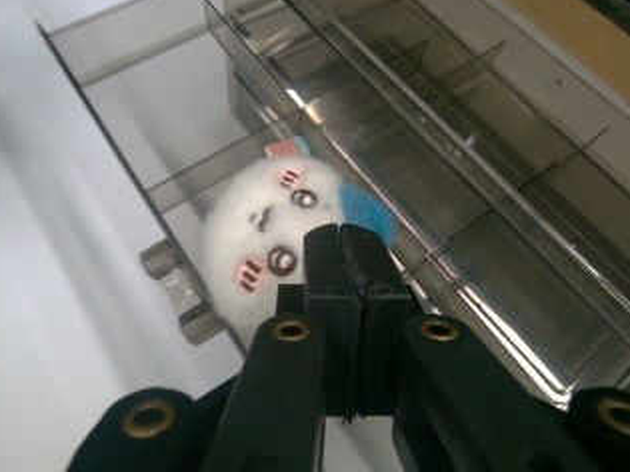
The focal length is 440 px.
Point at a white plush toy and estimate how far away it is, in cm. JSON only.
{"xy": [269, 241], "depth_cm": 11.8}
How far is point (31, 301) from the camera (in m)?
0.21
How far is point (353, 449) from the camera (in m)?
0.19
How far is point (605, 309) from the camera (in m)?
0.12
